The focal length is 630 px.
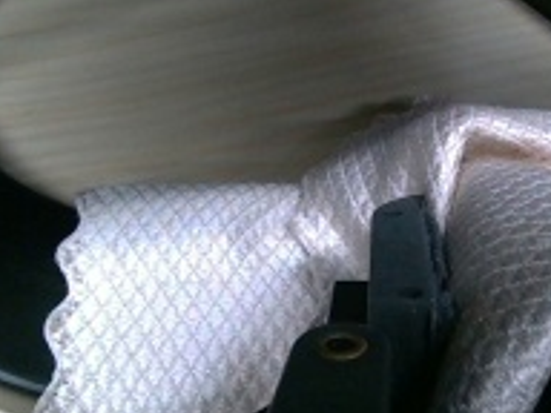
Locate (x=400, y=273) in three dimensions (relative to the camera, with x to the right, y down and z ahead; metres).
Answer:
(0.018, 0.009, 0.085)

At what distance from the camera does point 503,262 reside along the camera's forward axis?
82 mm

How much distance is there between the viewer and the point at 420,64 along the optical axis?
0.182 metres

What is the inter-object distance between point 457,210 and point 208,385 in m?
0.049

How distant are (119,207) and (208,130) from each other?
0.047 meters

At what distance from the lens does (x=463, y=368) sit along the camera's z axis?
0.074 meters

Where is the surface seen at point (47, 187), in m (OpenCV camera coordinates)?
(-0.053, -0.004, 0.160)

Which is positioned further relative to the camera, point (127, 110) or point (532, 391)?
point (127, 110)

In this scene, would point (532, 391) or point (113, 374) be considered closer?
point (532, 391)

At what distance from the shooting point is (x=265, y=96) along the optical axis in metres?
0.177

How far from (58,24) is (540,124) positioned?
0.152m

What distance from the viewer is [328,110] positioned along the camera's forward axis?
172mm

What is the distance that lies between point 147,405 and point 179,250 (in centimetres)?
3.1

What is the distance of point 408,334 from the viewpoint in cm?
7.8

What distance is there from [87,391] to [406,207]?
0.057 m

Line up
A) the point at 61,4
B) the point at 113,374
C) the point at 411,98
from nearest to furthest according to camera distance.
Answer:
the point at 113,374 → the point at 411,98 → the point at 61,4

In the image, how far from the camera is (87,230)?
0.123 m

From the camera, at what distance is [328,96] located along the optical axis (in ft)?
0.577

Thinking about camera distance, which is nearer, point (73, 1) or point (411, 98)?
point (411, 98)

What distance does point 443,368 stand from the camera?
78 mm

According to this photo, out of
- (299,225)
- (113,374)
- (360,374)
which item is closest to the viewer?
(360,374)

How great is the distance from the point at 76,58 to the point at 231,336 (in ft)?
0.387

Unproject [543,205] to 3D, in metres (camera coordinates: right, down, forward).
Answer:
(0.039, 0.000, 0.087)
